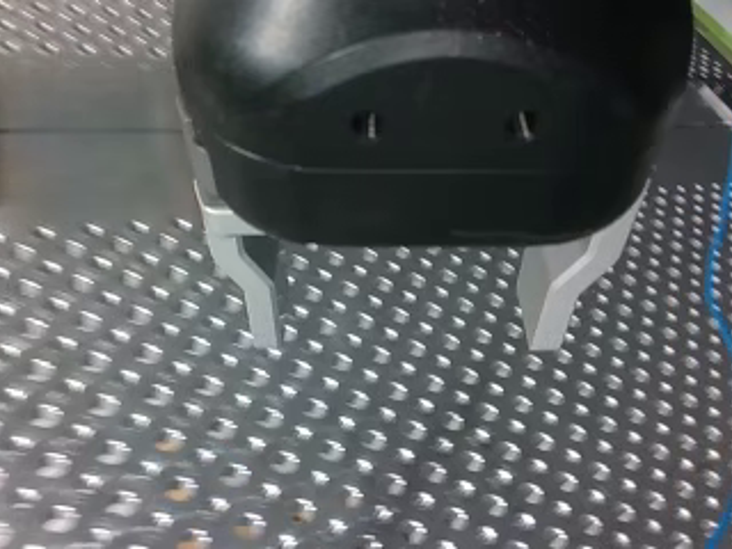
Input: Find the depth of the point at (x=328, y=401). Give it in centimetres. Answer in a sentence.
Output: Looking through the camera, the point at (x=328, y=401) is about 29.3 cm away.
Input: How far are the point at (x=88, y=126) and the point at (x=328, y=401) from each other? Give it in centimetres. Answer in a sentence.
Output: From the point at (x=88, y=126) to the point at (x=328, y=401) it is 19.2 cm.
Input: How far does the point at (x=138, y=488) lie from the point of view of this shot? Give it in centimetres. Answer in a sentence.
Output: In camera coordinates, the point at (x=138, y=488) has a depth of 24.4 cm.
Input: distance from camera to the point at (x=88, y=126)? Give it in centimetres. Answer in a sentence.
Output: From the viewpoint of this photo, the point at (x=88, y=126) is 35.7 cm away.
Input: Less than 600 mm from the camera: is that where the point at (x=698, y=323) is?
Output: Yes
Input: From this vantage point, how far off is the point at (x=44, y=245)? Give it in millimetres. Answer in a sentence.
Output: The distance between the lens and the point at (x=44, y=245) is 300 mm.
